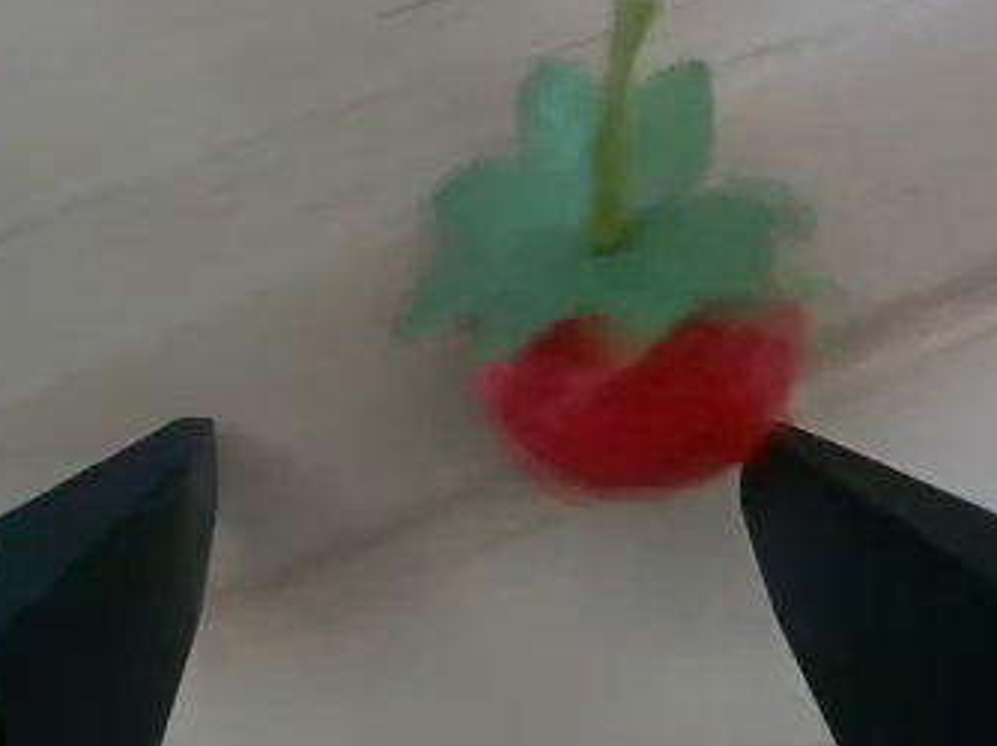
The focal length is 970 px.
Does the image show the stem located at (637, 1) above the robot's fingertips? yes
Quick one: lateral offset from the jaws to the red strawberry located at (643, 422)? 1.3 cm right
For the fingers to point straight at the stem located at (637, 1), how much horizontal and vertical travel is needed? 1.5 cm right, 4.9 cm up
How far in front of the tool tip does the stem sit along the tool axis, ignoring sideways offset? 1.0 cm
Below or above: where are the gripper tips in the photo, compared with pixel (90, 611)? above
